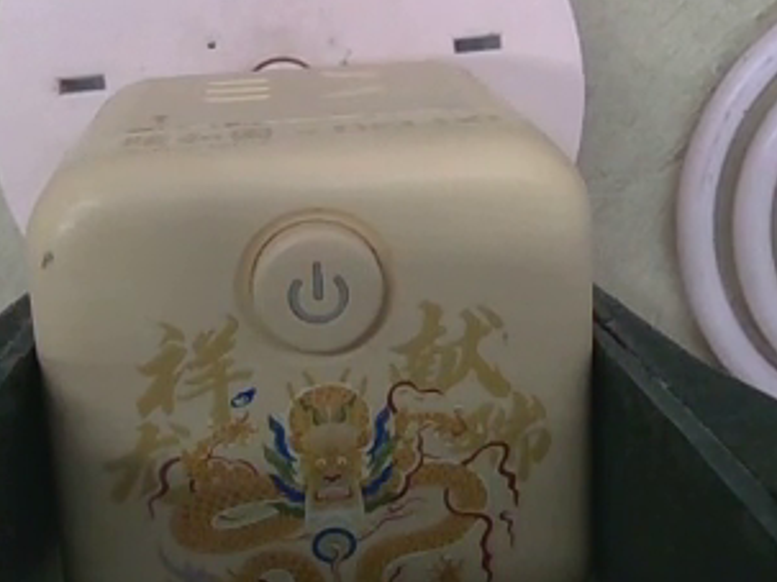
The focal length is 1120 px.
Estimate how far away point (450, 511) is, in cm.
11.5
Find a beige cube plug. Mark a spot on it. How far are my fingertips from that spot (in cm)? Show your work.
Where the fingertips would meet: at (327, 328), depth ≈ 14.8 cm
Beige cube plug: at (309, 237), depth ≈ 11.0 cm
Ahead = object depth - fingertip depth = 11.0 - 14.8 = -3.8 cm
Right of the fingertips ≈ -0.1 cm
Down from the fingertips ≈ -1.6 cm
Distance = √(ahead² + right² + down²) = √((-3.8)² + (-0.1)² + (-1.6)²) = 4.1 cm
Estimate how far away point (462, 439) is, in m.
0.113
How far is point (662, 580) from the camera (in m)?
0.104
